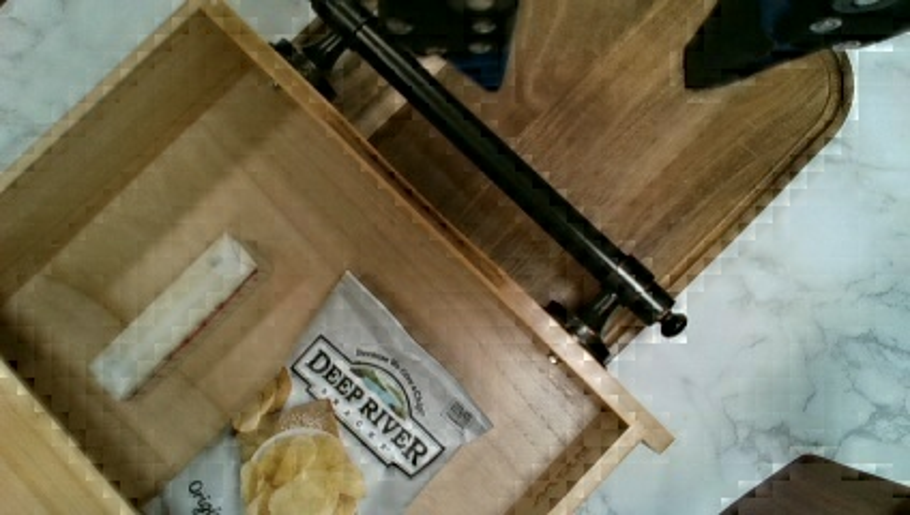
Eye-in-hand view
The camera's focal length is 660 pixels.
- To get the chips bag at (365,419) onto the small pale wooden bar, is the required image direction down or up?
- Up.
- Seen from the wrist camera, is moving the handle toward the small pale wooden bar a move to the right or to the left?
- Left.
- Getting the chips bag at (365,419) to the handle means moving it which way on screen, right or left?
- Right.
